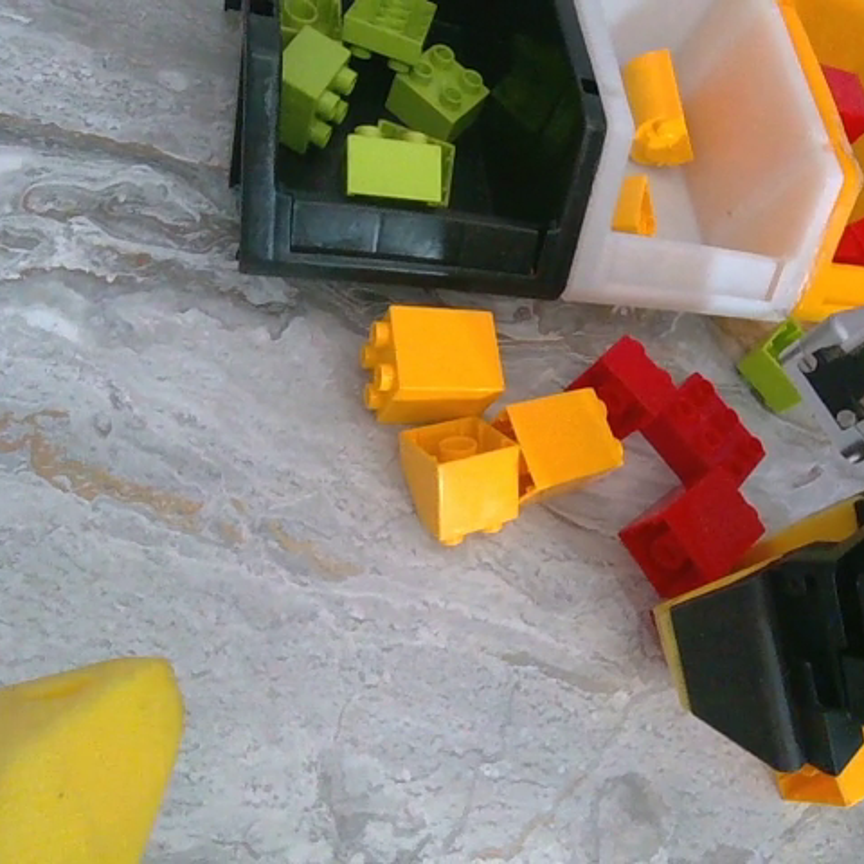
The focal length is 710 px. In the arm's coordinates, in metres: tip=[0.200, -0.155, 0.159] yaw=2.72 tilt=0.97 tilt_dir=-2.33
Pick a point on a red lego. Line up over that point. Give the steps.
Red lego: at (634, 387)
Where the gripper would land: (325, 737)
Error right in the image: about 0.096 m
Error up in the image: about 0.125 m
Image right, in the arm's axes = (cos(yaw), sin(yaw)) = (cos(2.72), sin(2.72)) = (-0.912, 0.409)
Image up, in the arm's axes = (-sin(yaw), cos(yaw)) = (-0.409, -0.912)
Move = error right * image right + error up * image up = 0.096 * (-0.912, 0.409) + 0.125 * (-0.409, -0.912) = (-0.139, -0.075) m
Goal = tip + move = (0.200, -0.155) + (-0.139, -0.075) = (0.061, -0.230) m
Distance to move = sqrt((-0.139)^2 + (-0.075)^2) = 0.158 m
Lined up already (within 0.02 m)? 0.158 >= 0.02, so no
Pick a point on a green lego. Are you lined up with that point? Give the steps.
Green lego: at (438, 98)
Where the gripper would land: (325, 737)
Error right in the image: about 0.011 m
Error up in the image: about 0.248 m
Image right, in the arm's axes = (cos(yaw), sin(yaw)) = (cos(2.72), sin(2.72)) = (-0.912, 0.409)
Image up, in the arm's axes = (-sin(yaw), cos(yaw)) = (-0.409, -0.912)
Move = error right * image right + error up * image up = 0.011 * (-0.912, 0.409) + 0.248 * (-0.409, -0.912) = (-0.111, -0.222) m
Goal = tip + move = (0.200, -0.155) + (-0.111, -0.222) = (0.089, -0.377) m
Distance to move = sqrt((-0.111)^2 + (-0.222)^2) = 0.248 m
Lined up (within 0.02 m)? 0.248 >= 0.02, so no
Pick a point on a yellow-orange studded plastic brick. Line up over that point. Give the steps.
Yellow-orange studded plastic brick: at (431, 359)
Where the gripper would land: (325, 737)
Error right in the image: about 0.015 m
Error up in the image: about 0.118 m
Image right, in the arm's axes = (cos(yaw), sin(yaw)) = (cos(2.72), sin(2.72)) = (-0.912, 0.409)
Image up, in the arm's axes = (-sin(yaw), cos(yaw)) = (-0.409, -0.912)
Move = error right * image right + error up * image up = 0.015 * (-0.912, 0.409) + 0.118 * (-0.409, -0.912) = (-0.062, -0.101) m
Goal = tip + move = (0.200, -0.155) + (-0.062, -0.101) = (0.138, -0.256) m
Distance to move = sqrt((-0.062)^2 + (-0.101)^2) = 0.119 m
Lined up already (within 0.02 m)? 0.119 >= 0.02, so no
